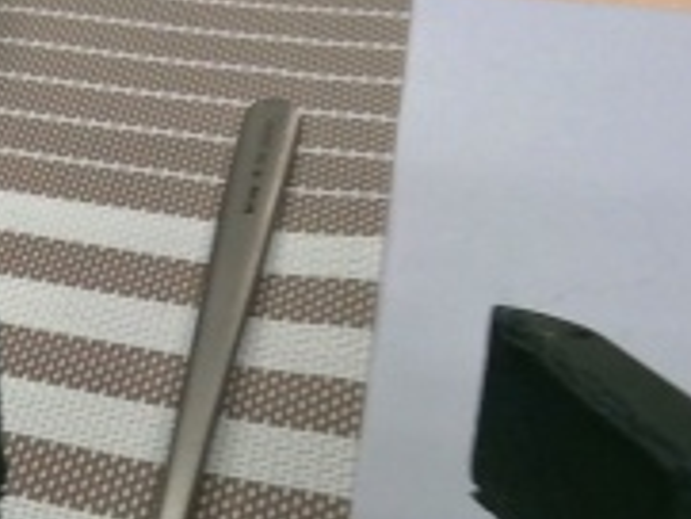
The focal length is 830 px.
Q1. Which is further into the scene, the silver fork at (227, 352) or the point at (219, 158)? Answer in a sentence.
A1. From the camera's viewpoint, the farther of the silver fork at (227, 352) and the point at (219, 158) is the point at (219, 158).

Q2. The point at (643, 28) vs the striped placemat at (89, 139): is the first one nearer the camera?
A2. No

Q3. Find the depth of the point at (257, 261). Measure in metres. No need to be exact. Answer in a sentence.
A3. In this image, the depth of the point at (257, 261) is roughly 0.17 m.

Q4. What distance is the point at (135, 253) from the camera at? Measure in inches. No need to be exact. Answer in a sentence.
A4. The distance between the lens and the point at (135, 253) is 7 in.

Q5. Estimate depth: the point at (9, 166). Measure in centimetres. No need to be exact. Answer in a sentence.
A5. The point at (9, 166) appears at a camera distance of 18 cm.

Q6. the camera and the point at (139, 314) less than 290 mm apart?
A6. Yes

